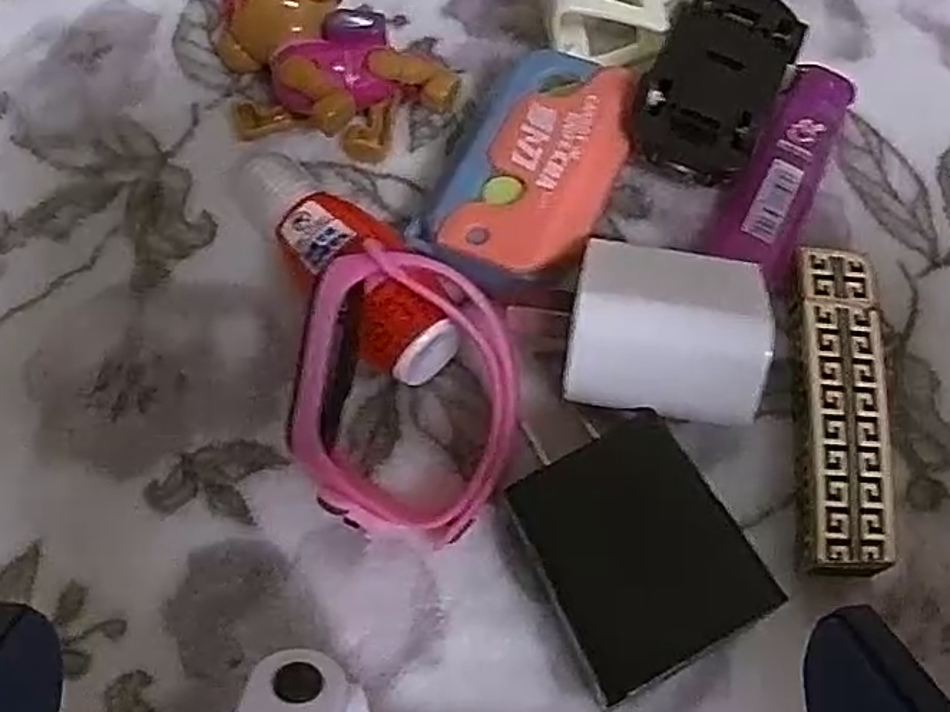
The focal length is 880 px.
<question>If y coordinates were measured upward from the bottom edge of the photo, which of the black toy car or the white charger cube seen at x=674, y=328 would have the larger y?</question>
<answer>the black toy car</answer>
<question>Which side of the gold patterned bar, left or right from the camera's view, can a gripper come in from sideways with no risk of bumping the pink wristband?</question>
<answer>right</answer>
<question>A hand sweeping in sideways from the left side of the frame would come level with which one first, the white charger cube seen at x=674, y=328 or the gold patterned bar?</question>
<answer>the white charger cube</answer>
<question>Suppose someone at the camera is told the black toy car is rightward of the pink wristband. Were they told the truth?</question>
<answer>yes</answer>
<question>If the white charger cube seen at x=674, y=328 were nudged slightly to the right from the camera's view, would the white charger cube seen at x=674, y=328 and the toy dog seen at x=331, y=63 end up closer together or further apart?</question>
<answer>further apart</answer>
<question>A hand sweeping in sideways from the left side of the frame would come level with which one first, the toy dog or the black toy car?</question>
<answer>the toy dog</answer>
